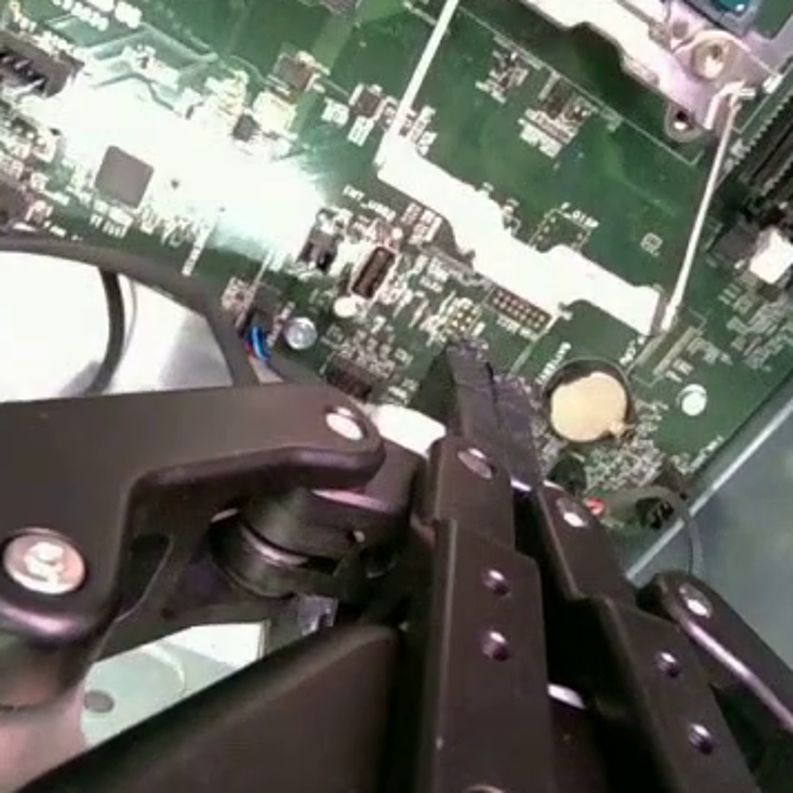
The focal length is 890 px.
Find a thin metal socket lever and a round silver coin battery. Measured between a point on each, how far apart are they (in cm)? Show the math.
Thin metal socket lever: at (705, 205), depth ~ 19.4 cm
Round silver coin battery: at (587, 403), depth ~ 22.0 cm
Gap across the image ~ 4.6 cm
Depth gap = 22.0 - 19.4 = 2.6 cm
Distance = sqrt(gap across the image**2 + depth gap**2) = sqrt(4.6**2 + 2.6**2) = 5.3 cm
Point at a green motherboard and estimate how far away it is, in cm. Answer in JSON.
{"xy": [252, 132], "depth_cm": 19.1}
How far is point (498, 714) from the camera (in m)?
0.075
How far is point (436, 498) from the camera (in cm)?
10.9
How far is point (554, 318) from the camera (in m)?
0.215
